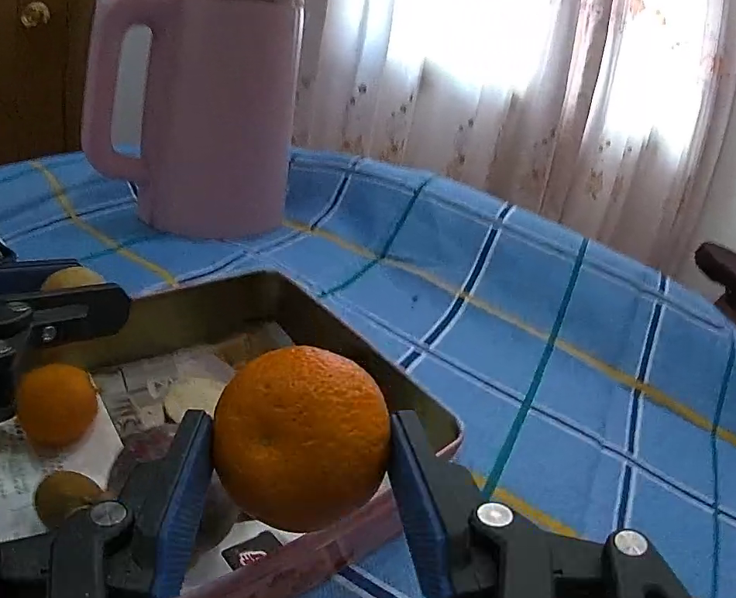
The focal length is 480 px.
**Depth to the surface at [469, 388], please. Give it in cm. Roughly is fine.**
Depth: 28 cm.

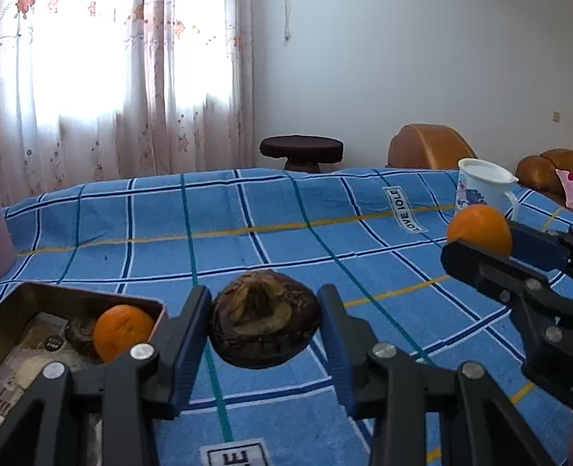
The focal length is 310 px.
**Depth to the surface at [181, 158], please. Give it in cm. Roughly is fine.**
Depth: 162 cm.

